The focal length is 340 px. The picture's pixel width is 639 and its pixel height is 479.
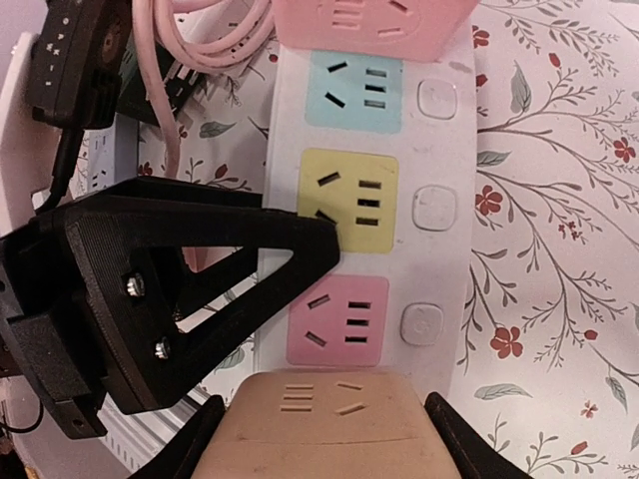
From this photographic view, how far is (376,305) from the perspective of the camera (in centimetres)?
11.4

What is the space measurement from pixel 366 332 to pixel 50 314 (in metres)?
0.097

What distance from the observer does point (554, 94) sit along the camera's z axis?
142 millimetres

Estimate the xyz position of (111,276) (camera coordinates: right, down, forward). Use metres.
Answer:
(-0.053, 0.010, 0.075)

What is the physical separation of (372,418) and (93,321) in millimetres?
75

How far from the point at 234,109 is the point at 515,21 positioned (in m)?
0.190

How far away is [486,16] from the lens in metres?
0.155

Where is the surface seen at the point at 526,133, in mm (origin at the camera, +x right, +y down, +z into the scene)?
(107, -54, 149)

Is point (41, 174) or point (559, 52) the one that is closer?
point (41, 174)

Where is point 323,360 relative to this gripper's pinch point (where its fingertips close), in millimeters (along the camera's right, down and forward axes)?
(0, -10, 21)

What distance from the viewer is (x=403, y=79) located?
11.4 centimetres

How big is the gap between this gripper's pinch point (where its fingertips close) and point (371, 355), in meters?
0.029

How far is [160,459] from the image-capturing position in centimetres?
5.8

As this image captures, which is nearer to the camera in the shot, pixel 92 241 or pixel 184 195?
pixel 92 241

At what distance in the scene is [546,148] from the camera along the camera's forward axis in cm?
14.6

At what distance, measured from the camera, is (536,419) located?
14.2 cm

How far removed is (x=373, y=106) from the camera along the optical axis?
113mm

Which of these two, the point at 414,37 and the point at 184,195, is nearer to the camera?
the point at 414,37

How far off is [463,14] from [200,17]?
15.3 cm

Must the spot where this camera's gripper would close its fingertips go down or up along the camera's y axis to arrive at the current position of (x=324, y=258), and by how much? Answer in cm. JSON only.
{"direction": "up", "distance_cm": 4.6}

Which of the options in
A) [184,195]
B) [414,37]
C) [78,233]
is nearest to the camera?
[78,233]

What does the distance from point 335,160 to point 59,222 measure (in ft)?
0.293

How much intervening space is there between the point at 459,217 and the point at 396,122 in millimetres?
40

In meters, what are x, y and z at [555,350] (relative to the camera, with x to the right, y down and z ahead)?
(0.122, 0.059, 0.141)

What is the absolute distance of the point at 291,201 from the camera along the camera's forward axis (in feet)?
0.373

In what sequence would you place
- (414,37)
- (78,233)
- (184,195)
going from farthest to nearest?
(184,195) → (414,37) → (78,233)

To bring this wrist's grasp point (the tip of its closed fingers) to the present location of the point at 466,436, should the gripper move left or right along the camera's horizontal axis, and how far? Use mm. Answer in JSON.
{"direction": "right", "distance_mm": 33}
